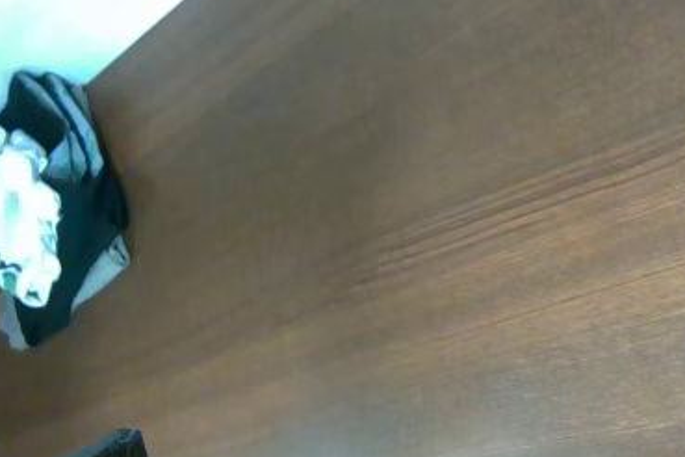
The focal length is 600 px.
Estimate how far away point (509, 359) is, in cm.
49.9
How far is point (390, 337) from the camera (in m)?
0.56
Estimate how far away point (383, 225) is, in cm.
56.8
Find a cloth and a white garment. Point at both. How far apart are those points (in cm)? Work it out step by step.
Cloth: at (49, 112), depth ≈ 76.5 cm
White garment: at (15, 201), depth ≈ 77.2 cm
Difference across the image ≈ 12.3 cm
Depth difference = 77.2 - 76.5 = 0.7 cm
Total distance = √(difference across the image² + depth difference²) = √(12.3² + 0.7²) = 12.3 cm
